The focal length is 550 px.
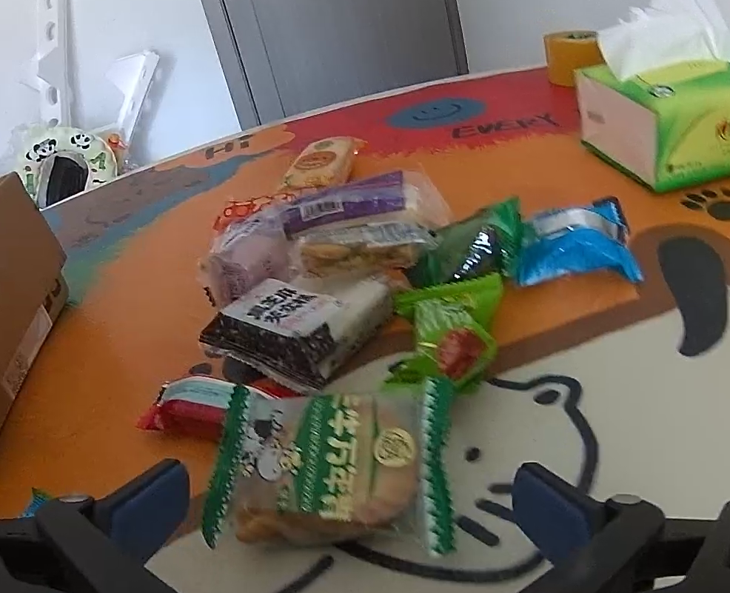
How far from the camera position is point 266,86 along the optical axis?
182.9 centimetres

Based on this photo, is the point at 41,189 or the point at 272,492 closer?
the point at 272,492

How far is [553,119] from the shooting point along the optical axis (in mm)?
432

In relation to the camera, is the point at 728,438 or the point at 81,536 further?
the point at 728,438

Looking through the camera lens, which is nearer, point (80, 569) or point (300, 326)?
point (80, 569)

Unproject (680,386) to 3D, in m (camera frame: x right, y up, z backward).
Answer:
(0.118, -0.032, -0.182)

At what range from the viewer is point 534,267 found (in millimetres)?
238

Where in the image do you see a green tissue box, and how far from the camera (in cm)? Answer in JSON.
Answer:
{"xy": [694, 121], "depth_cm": 27.0}

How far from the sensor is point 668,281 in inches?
9.14

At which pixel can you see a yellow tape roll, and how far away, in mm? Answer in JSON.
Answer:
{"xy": [568, 54], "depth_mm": 492}

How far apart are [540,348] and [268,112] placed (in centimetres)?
184.4

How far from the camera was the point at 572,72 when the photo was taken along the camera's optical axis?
0.50m

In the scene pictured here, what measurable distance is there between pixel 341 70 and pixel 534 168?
65.78 inches

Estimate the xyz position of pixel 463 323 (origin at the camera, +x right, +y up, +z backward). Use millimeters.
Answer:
(36, -10, -200)

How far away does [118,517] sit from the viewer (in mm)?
94

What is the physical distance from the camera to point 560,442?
0.577ft

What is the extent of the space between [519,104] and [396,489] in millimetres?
423

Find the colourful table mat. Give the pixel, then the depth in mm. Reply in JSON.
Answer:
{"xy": [702, 402], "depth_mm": 173}

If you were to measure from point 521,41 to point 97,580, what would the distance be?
162.4 centimetres

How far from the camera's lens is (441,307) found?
0.21m
